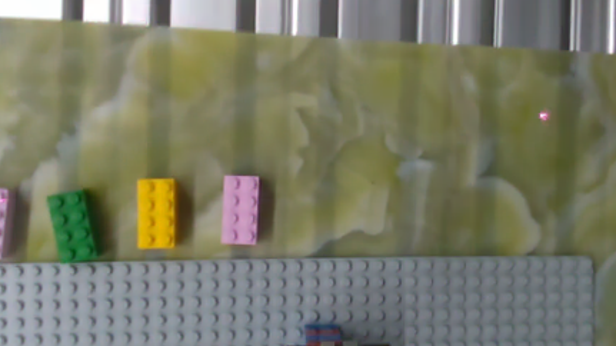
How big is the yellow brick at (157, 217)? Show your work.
Actual span ~ 3.1 cm
Opposite edges: (157, 179), (157, 248)
Apparent span = 248 - 179 = 69 px
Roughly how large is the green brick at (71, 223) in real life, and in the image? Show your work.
Actual span ~ 3.1 cm
Opposite edges: (65, 194), (80, 261)
Apparent span = sqrt((80 - 65)**2 + (261 - 194)**2) = 69 px
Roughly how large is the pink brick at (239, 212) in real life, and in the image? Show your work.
Actual span ~ 3.1 cm
Opposite edges: (238, 243), (242, 176)
Apparent span = sqrt((242 - 238)**2 + (243 - 176)**2) = 67 px
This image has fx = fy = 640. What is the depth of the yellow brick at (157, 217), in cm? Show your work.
Depth = focal length * actual span / apparent span = 640 * 3.1 / 69 = 28.8 cm
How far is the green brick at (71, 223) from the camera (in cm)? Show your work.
Depth = focal length * actual span / apparent span = 640 * 3.1 / 69 = 28.8 cm
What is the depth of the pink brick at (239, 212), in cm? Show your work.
Depth = focal length * actual span / apparent span = 640 * 3.1 / 67 = 29.6 cm
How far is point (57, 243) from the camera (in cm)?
29.0
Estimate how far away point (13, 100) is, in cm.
29.7
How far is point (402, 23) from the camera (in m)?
0.315
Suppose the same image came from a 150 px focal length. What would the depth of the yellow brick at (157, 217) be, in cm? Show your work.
Depth = focal length * actual span / apparent span = 150 * 3.1 / 69 = 6.7 cm
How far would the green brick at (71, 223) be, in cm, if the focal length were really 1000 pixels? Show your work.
Depth = focal length * actual span / apparent span = 1000 * 3.1 / 69 = 44.9 cm
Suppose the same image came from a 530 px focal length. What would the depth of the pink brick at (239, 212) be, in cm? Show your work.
Depth = focal length * actual span / apparent span = 530 * 3.1 / 67 = 24.5 cm
